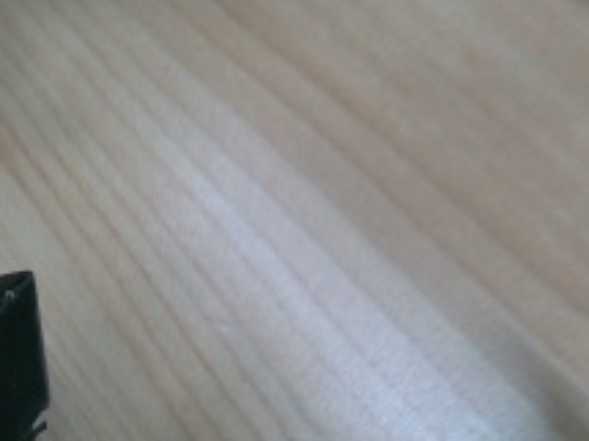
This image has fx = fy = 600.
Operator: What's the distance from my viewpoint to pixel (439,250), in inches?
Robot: 5.2 inches.
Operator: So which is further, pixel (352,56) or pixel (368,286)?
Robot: Pixel (352,56).
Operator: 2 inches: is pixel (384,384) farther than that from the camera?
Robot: Yes.
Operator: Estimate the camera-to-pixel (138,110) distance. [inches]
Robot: 6.2 inches.
